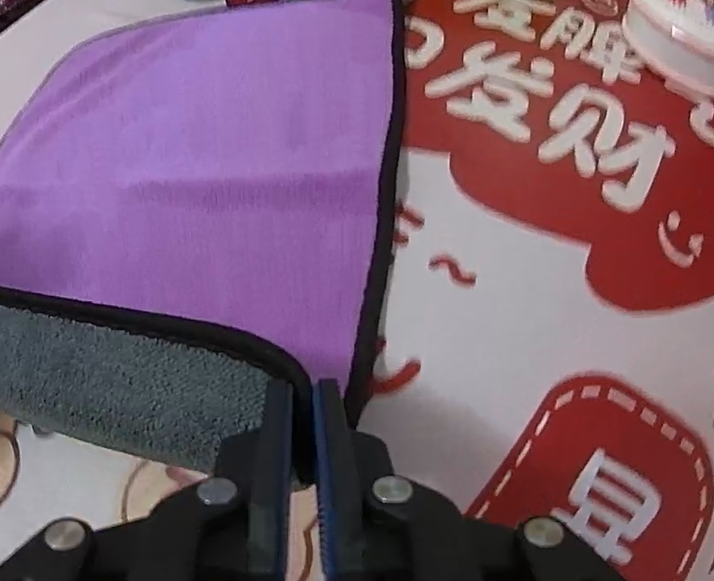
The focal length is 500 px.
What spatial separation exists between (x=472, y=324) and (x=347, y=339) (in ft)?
0.17

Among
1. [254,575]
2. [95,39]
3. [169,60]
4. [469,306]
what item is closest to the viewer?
[254,575]

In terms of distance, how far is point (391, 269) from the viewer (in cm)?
21.0

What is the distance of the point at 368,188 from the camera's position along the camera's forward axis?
0.737ft

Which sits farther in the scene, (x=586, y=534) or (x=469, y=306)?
(x=469, y=306)

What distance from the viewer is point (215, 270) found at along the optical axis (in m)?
0.21

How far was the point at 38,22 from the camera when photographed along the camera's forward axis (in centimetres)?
40.1

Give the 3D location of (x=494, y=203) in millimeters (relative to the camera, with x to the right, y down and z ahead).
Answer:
(65, -40, 222)

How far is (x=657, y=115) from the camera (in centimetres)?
24.2

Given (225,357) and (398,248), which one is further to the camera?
(398,248)

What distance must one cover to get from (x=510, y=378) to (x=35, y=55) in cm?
48.0

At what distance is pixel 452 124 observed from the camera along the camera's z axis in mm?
248

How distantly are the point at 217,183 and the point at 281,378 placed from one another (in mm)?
142

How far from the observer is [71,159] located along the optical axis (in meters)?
0.26

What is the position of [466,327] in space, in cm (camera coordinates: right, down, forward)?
(4.4, 1.5, 19.5)

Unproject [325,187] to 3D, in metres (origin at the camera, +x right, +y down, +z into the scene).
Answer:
(-0.015, -0.049, 0.228)

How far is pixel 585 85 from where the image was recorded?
0.26 m

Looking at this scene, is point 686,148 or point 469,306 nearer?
point 469,306

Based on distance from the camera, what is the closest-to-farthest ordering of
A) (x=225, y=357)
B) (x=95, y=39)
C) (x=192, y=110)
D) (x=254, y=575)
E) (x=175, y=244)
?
(x=254, y=575) < (x=225, y=357) < (x=175, y=244) < (x=192, y=110) < (x=95, y=39)

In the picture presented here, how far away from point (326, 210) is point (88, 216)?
13.3cm

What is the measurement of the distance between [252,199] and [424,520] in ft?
0.62

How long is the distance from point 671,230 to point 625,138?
62 millimetres

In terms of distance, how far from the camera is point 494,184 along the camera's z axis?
8.93 inches
